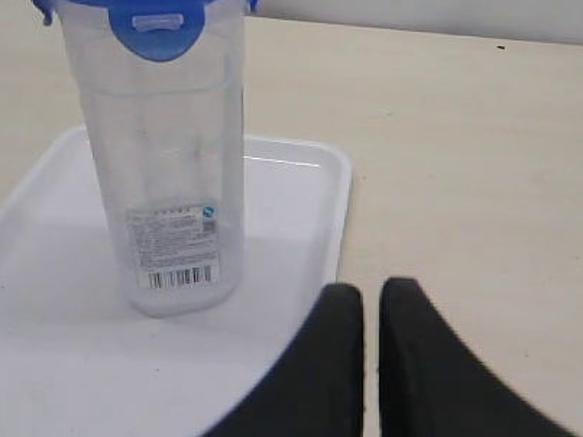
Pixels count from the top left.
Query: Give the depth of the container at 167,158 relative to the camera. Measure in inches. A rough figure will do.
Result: 12
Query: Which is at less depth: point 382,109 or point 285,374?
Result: point 285,374
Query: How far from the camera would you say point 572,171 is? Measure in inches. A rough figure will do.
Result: 19
